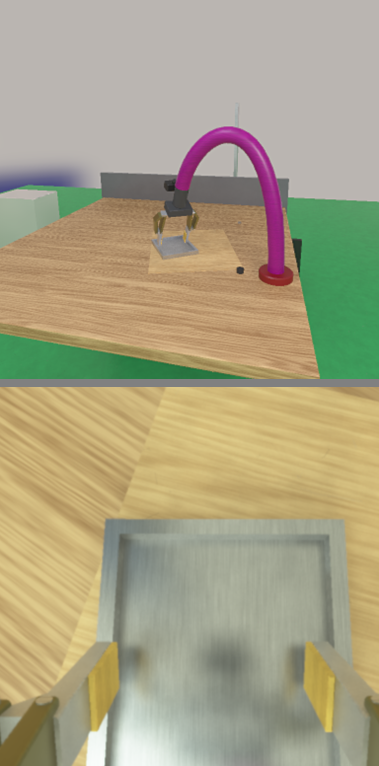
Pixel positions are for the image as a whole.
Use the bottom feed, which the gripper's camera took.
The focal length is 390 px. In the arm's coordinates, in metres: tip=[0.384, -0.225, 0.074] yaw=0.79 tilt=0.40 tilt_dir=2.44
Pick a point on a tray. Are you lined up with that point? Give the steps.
Tray: pixel (220, 673)
Spot straight below the gripper: (213, 664)
Error right in the image ≈ 0.004 m
Error up in the image ≈ -0.004 m
Image right, in the arm's axes = (cos(yaw), sin(yaw)) = (cos(0.79), sin(0.79)) = (0.704, 0.710)
Image up, in the arm's axes = (-sin(yaw), cos(yaw)) = (-0.710, 0.704)
Move = error right × image right + error up × image up = 0.004 × (0.704, 0.710) + (-0.004) × (-0.710, 0.704) = (0.006, 0.000) m
Target = tip + move = (0.384, -0.225) + (0.006, 0.000) = (0.390, -0.225) m
Distance to move = √(0.006² + 0.000²) = 0.006 m
Lined up (within 0.02 m)? 0.006 < 0.02, so yes
